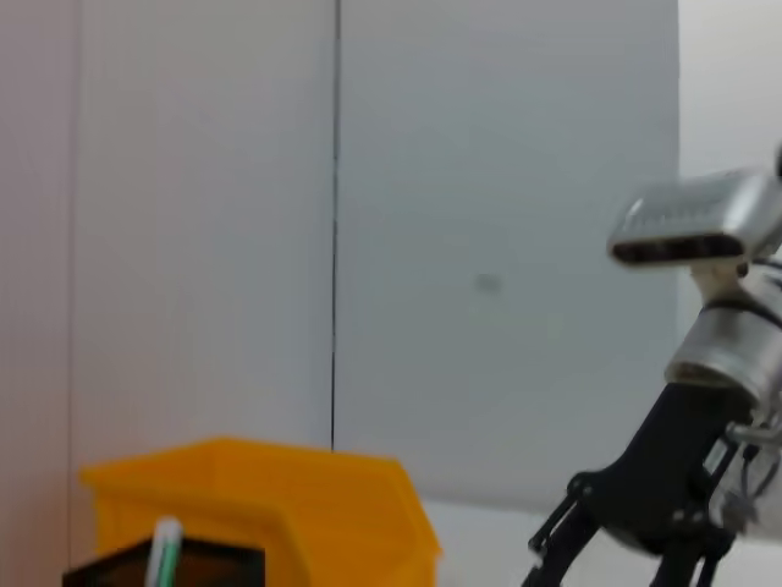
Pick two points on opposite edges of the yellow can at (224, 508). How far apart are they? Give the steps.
True span ≈ 24.2 cm
Edge pixels: (90, 491), (436, 537)
Span in pixels = √((436 − 90)² + (537 − 491)²) = 349 px
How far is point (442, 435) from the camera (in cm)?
87.7
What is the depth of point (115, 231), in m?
0.615
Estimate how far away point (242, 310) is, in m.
0.765
